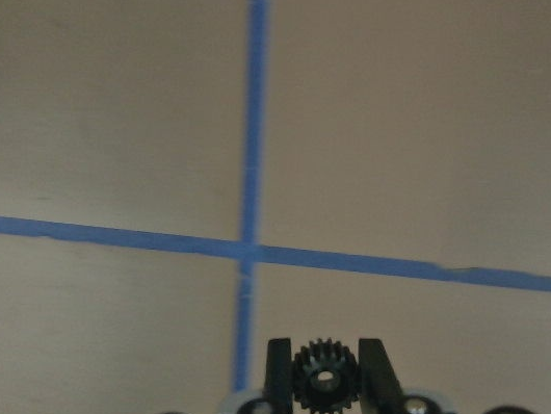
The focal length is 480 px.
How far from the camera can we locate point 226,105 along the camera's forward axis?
0.25 m

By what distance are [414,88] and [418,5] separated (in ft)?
0.13

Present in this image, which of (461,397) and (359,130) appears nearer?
(359,130)

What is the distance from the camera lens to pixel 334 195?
0.835 feet

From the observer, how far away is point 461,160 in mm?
246

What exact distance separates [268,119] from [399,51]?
0.245 ft

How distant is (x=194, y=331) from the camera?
0.28m

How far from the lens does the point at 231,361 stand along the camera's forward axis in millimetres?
276

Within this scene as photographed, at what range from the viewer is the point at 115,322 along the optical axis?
27.8 cm

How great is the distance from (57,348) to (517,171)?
27.3 centimetres

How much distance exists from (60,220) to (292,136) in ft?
0.45

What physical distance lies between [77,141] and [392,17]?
17.7 cm

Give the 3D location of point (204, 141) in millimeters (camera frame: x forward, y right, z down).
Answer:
(255, -38, -34)

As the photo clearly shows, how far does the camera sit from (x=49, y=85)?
257 mm

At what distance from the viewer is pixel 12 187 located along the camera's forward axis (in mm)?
269

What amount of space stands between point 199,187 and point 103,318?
9.5cm

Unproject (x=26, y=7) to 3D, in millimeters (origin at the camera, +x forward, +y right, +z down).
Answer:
(250, -129, -103)

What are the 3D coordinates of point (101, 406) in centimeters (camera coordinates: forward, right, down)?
(28.8, -10.2, 11.6)

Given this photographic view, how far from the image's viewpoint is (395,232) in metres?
0.26

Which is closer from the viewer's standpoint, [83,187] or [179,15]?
[179,15]
